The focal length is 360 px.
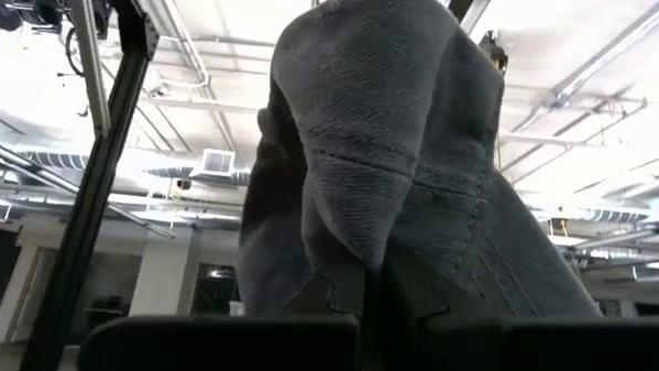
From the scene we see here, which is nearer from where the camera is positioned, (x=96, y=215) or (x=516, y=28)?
(x=96, y=215)

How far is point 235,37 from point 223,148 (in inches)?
71.71

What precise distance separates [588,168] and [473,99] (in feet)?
15.19

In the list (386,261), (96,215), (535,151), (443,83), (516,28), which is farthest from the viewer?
(535,151)

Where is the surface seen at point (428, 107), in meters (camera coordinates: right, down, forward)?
(0.028, -0.022, 0.101)

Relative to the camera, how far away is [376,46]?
0.308ft

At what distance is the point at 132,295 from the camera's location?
15.906 ft

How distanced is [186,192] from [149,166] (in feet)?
2.23

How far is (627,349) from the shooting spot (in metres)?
0.03

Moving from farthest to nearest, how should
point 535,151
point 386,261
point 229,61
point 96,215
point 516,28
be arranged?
point 535,151
point 229,61
point 516,28
point 96,215
point 386,261

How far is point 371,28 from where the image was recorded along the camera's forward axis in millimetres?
94

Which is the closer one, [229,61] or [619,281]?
[229,61]

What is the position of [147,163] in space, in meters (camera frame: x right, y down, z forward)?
(-2.257, -0.274, 4.379)

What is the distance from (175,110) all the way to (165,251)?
2348mm

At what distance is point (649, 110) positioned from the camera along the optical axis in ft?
9.74

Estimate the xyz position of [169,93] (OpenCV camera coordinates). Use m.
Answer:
(-1.638, -0.950, 3.612)

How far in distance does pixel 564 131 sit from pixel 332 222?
4.03m

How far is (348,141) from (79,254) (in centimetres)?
60.2

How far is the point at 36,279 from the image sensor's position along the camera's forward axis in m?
4.64

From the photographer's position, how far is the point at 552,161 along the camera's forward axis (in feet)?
12.46

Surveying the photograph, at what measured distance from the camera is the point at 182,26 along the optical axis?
277.5 centimetres

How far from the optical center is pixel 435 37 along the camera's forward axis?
10.0 centimetres

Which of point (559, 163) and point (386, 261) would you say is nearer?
point (386, 261)
